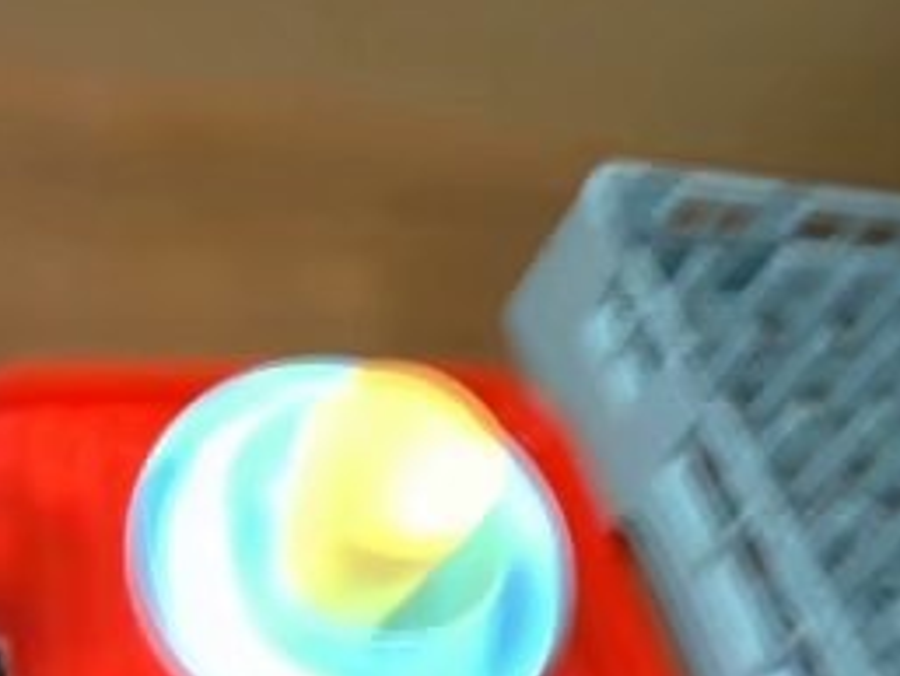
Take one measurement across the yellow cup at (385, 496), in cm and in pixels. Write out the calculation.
True size ≈ 7.1 cm
Endpoints: (308, 419), (444, 555)
Size in the image = √((444 − 308)² + (555 − 419)²) = 192 px
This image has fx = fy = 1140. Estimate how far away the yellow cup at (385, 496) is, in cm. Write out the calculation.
Depth = focal length × true size ÷ size in the image = 1140 × 7.1 ÷ 192 = 42.2 cm
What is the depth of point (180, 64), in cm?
67.1
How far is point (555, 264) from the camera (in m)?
0.60
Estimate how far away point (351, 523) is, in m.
0.40
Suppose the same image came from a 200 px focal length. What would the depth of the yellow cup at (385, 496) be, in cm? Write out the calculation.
Depth = focal length × true size ÷ size in the image = 200 × 7.1 ÷ 192 = 7.4 cm
